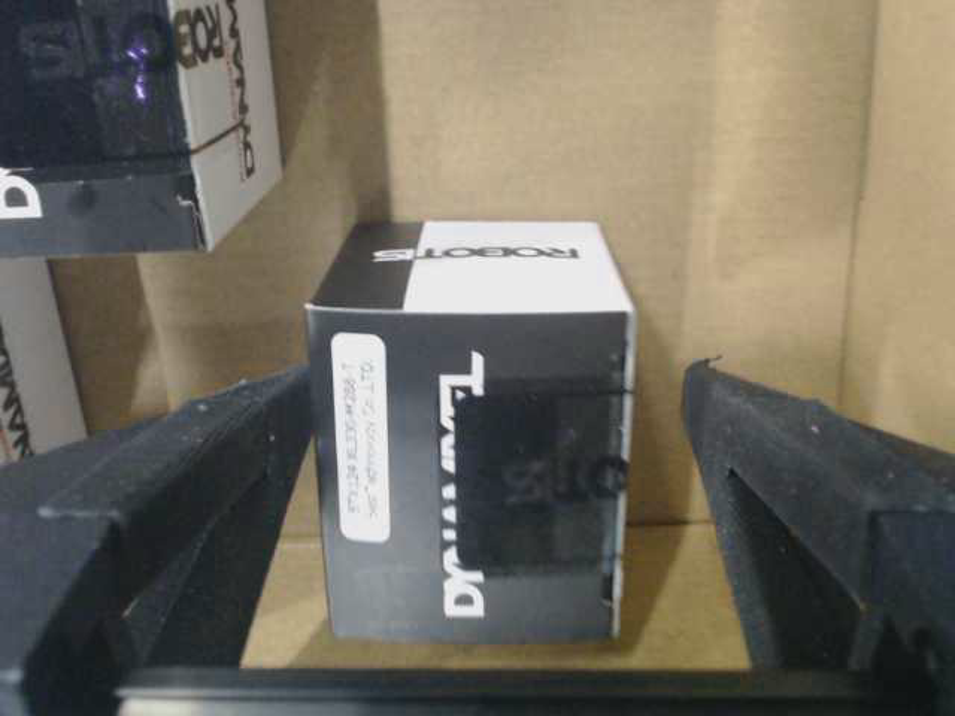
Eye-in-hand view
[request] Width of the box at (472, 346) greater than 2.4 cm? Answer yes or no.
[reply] yes
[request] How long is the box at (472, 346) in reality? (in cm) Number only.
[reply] 7.4
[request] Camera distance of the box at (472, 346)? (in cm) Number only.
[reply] 13.4
